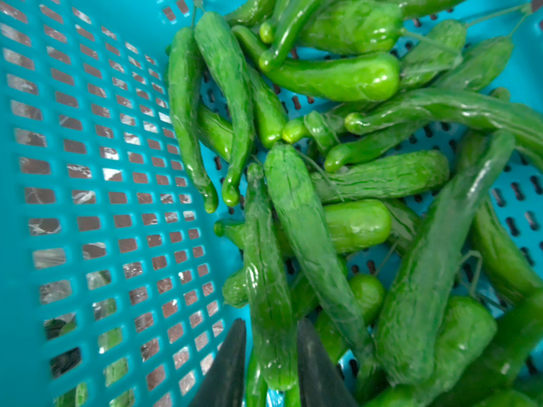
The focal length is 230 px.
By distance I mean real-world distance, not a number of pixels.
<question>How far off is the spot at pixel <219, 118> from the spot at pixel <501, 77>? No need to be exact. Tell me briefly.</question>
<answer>Close to 164 millimetres.</answer>
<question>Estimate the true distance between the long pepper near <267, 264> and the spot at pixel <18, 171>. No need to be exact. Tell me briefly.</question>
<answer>About 102 millimetres.</answer>
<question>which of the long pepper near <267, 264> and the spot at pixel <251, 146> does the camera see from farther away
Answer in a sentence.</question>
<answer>The spot at pixel <251, 146> is the farther one.</answer>
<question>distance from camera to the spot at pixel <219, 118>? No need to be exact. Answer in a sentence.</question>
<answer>The spot at pixel <219, 118> sits about 148 millimetres away.</answer>
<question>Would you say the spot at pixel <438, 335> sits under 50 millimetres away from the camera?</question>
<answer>No</answer>
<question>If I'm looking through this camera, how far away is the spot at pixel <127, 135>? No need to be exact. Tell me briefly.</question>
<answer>Somewhere near 138 millimetres.</answer>
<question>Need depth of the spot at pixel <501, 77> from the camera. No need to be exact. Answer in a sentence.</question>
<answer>That's 127 millimetres.</answer>
